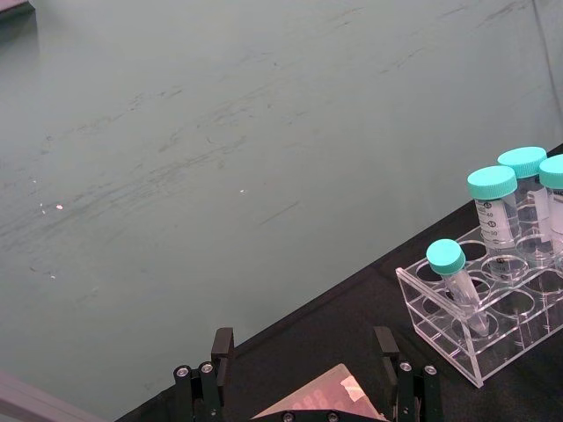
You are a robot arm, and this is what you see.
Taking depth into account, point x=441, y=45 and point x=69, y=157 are 84 centimetres apart.
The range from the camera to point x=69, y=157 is 62 centimetres.
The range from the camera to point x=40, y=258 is 63 centimetres.
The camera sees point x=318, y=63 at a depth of 74 centimetres.
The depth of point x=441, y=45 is 82 centimetres.
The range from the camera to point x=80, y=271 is 66 centimetres.
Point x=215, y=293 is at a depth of 76 centimetres.
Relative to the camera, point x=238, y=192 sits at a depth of 74 centimetres.
